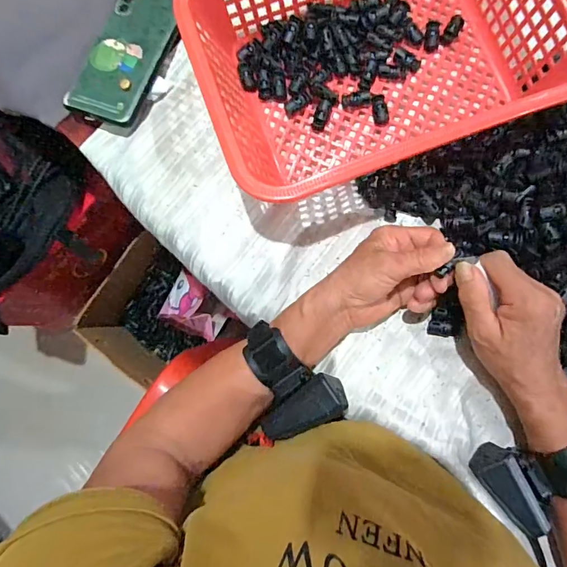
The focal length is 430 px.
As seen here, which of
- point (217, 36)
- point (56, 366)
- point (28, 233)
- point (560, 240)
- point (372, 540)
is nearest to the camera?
point (372, 540)

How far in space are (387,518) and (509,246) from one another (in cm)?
23.7

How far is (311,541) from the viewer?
0.214 metres

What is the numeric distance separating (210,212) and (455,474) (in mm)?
315

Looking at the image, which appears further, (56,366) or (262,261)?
(56,366)

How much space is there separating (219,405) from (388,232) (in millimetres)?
199

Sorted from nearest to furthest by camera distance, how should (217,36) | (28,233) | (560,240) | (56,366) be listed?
(560,240) < (217,36) < (28,233) < (56,366)

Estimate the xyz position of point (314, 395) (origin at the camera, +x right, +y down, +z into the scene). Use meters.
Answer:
(0.026, 0.090, 0.348)

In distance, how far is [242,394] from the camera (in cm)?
36.0

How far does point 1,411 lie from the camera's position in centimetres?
93.1

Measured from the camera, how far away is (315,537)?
0.216 metres

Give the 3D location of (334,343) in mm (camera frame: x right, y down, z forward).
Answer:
(47, 52, 374)

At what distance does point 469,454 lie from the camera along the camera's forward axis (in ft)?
1.171

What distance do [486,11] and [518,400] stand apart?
0.355 m

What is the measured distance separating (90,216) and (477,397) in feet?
1.970

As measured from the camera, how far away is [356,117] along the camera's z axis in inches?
15.65

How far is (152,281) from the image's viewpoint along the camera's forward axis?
34.08 inches

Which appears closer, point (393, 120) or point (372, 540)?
point (372, 540)

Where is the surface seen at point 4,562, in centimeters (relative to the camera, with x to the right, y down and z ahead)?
(-13.1, 13.2, 22.1)

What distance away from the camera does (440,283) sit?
0.332 m

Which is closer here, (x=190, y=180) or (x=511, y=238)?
(x=511, y=238)

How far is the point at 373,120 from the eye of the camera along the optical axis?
39.5 cm

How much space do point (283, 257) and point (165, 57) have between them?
23.3 centimetres
